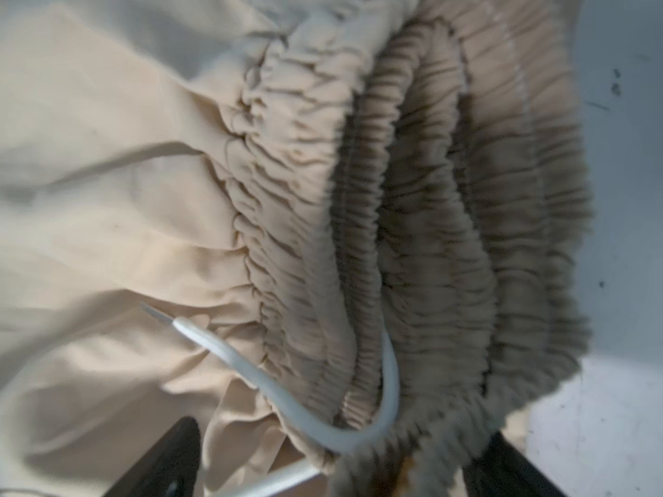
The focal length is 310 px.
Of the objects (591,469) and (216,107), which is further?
(591,469)

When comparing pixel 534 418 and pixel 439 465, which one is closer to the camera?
pixel 439 465

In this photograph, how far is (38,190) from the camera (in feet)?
0.384

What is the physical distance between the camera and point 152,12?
0.316 feet

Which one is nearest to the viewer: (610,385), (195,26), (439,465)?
(439,465)

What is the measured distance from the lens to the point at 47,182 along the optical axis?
4.67 inches

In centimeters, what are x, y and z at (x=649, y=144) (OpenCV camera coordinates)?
(11.3, -3.5, 11.4)

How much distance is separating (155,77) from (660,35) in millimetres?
173

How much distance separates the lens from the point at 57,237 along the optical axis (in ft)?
0.375

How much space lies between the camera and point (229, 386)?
0.123m

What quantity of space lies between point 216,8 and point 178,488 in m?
0.129

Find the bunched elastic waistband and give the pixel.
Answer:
(424, 214)

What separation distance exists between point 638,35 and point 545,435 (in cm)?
14.3

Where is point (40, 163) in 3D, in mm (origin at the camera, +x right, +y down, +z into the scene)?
(-115, -31, 119)

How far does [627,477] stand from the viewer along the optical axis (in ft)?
0.395

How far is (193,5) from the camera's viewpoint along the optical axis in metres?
0.097

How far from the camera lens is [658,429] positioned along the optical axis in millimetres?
118

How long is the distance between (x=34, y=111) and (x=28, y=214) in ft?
0.119
